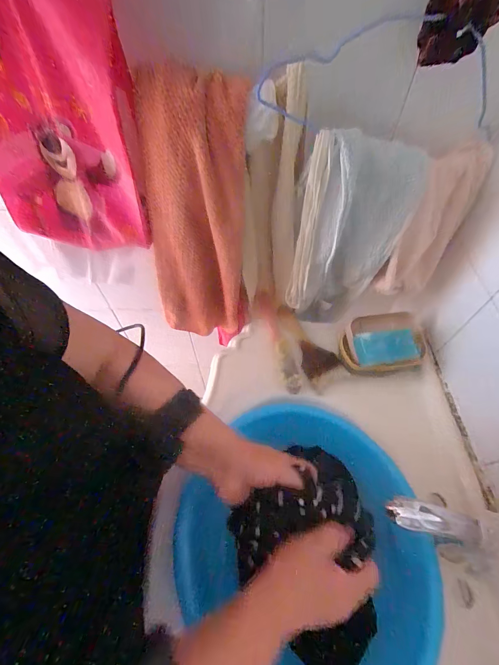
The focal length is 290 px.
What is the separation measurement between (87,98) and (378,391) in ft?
1.956

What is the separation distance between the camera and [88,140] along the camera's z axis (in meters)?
0.370

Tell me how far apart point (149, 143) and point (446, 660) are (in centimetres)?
72.7

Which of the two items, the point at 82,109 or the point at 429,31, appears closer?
the point at 429,31

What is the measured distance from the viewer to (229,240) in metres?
0.453

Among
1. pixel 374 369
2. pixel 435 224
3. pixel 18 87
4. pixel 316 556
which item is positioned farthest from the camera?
pixel 374 369

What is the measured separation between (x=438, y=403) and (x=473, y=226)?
301mm

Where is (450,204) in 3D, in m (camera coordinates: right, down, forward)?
(0.303, -0.193, 0.440)

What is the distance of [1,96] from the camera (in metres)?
0.345

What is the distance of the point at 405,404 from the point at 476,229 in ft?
1.027

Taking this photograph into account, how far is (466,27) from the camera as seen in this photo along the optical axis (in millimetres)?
300

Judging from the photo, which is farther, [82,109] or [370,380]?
[370,380]

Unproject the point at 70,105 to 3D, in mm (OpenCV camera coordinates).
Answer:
(-211, -268, 344)

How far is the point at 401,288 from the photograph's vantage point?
0.550 meters

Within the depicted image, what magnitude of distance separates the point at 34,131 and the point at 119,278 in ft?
0.757

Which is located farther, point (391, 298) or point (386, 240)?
point (391, 298)

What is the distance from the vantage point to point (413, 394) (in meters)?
0.516

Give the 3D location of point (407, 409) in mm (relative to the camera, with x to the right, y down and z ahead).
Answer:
(275, 134, 511)

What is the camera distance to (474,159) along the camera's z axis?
1.349 feet

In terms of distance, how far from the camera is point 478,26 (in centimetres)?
30.1

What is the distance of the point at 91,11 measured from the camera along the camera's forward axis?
282 millimetres

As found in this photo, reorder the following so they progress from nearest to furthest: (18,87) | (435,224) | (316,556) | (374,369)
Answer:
(316,556)
(18,87)
(435,224)
(374,369)

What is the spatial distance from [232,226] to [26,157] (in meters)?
0.288
